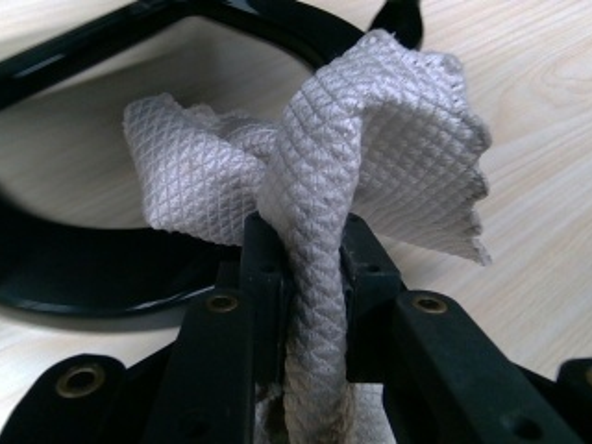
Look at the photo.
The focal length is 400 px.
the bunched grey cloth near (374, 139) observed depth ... 9.3 cm
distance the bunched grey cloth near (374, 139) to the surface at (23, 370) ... 13.7 cm
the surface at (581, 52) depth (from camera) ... 27.4 cm
